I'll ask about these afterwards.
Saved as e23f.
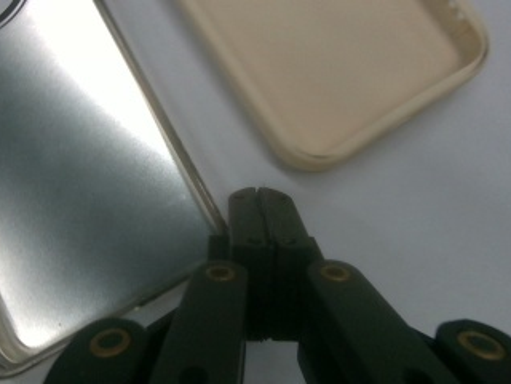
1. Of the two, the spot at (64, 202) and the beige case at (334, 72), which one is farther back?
That's the beige case at (334, 72).
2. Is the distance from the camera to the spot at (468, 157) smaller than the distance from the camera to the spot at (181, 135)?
no
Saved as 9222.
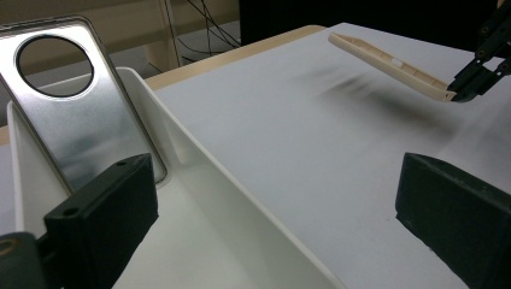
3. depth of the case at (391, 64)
It's roughly 29.0 centimetres from the lens.
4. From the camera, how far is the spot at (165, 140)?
Maybe 23.0 centimetres.
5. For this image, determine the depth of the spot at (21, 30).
That's 20.5 centimetres.
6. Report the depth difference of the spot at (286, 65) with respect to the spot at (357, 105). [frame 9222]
Roughly 10.6 centimetres farther from the camera.
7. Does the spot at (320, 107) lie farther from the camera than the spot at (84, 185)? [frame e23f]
yes
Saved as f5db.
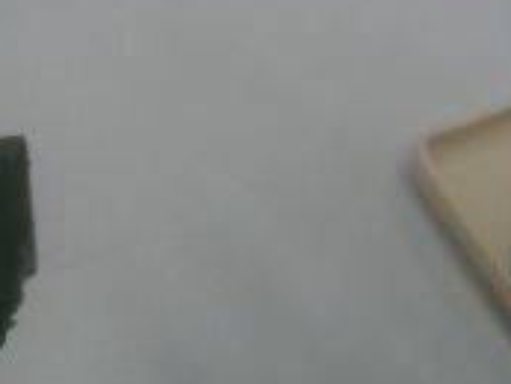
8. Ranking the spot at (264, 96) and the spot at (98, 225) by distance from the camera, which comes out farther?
It would be the spot at (264, 96).
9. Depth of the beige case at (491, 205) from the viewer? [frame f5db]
About 21.9 centimetres from the camera.
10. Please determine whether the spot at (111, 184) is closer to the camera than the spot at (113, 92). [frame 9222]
yes
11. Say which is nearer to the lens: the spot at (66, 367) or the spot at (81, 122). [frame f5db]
The spot at (66, 367), by the look of it.
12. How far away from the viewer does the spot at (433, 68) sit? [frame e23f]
It's 12.1 centimetres away.
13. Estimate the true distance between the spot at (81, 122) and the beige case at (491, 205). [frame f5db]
I'd say 14.6 centimetres.
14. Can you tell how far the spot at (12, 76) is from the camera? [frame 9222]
The spot at (12, 76) sits about 20.3 centimetres away.
